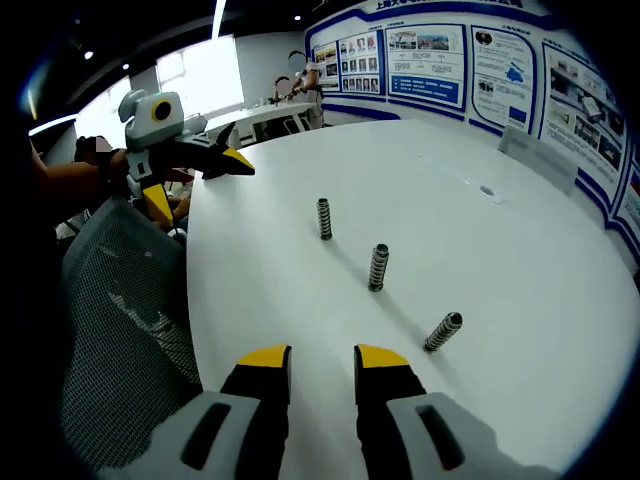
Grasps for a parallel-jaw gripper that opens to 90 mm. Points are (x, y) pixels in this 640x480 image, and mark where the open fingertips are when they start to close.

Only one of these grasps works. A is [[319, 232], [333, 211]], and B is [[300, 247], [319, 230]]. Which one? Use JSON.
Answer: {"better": "A", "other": "misses"}

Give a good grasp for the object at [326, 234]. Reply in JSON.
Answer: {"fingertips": [[308, 226], [339, 215]]}

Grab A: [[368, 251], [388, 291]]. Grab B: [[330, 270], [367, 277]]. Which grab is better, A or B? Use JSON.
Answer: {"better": "A", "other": "finger_hits_object"}

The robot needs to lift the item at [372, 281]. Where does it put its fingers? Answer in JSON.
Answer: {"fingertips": [[359, 267], [396, 273]]}

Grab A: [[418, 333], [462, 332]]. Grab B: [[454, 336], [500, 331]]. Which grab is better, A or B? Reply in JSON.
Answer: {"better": "A", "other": "finger_hits_object"}

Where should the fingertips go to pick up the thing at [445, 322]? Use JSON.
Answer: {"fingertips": [[423, 336], [458, 332]]}

